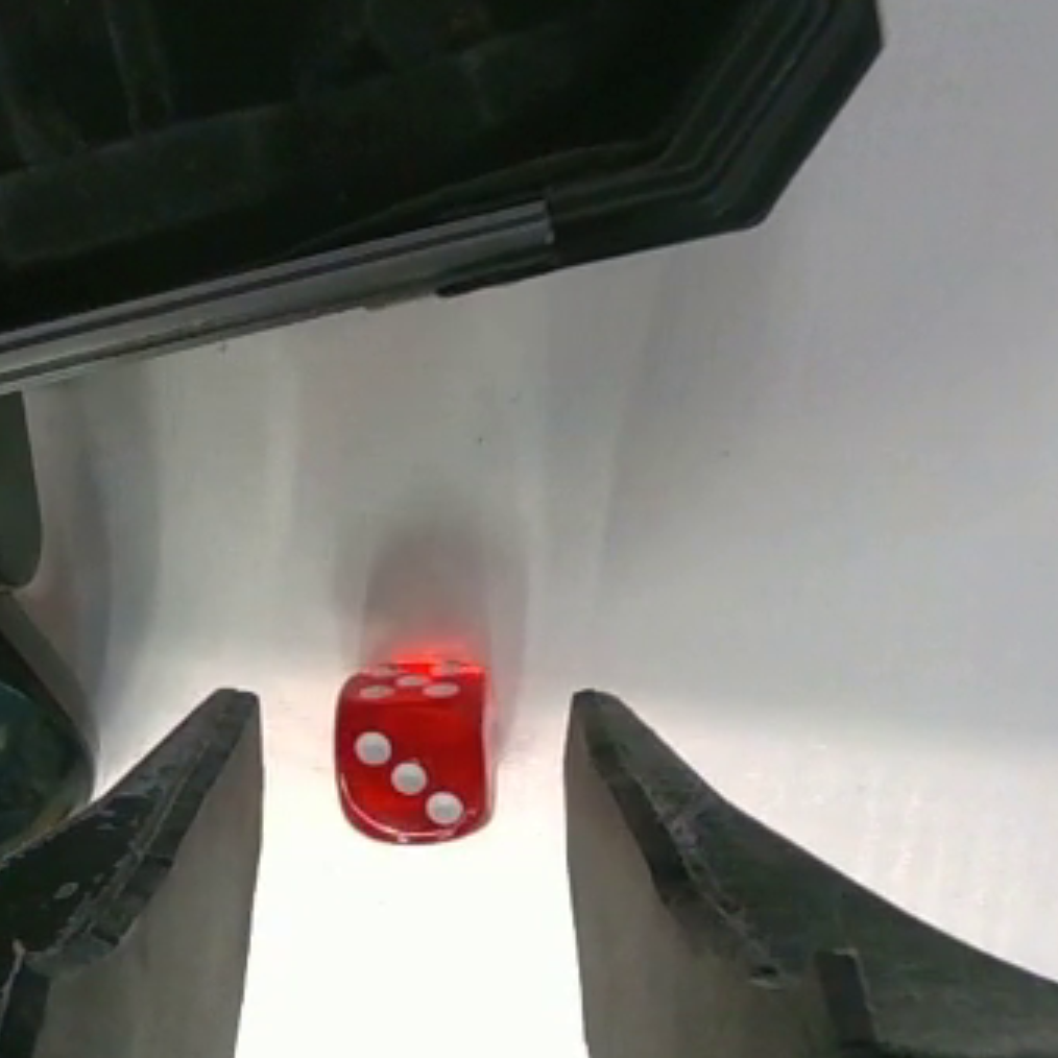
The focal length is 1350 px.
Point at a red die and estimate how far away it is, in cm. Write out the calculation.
Location: (411, 718)
Edge pixels: (413, 665), (413, 840)
Apparent size = 840 - 665 = 175 px
Real size ≈ 2.0 cm
Depth = focal length * real size / apparent size = 1350 * 2.0 / 175 = 15.4 cm
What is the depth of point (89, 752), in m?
0.16
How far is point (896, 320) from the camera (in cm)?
15.3
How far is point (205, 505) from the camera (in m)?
0.17
